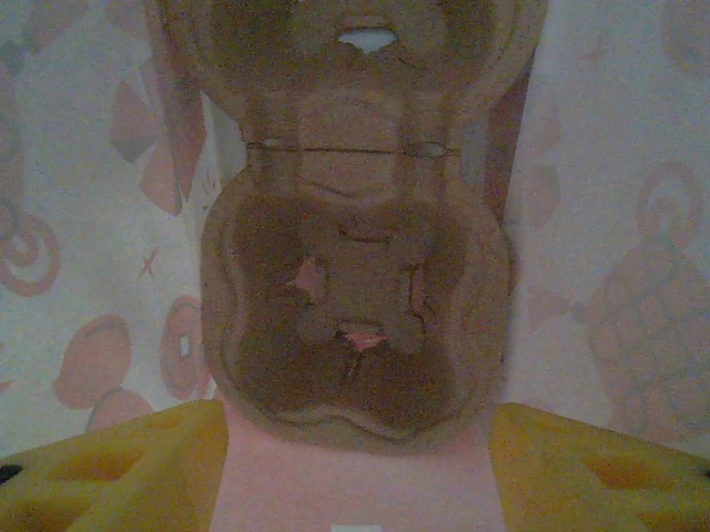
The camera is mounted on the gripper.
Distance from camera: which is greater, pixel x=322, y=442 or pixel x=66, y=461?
Pixel x=322, y=442.
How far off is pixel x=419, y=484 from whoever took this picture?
5.9 inches.
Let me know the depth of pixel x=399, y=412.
6.4 inches.
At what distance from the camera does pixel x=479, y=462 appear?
6.1 inches.
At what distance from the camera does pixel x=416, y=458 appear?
6.2 inches.
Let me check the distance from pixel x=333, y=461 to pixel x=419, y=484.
1.2 inches.
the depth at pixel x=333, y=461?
6.2 inches.
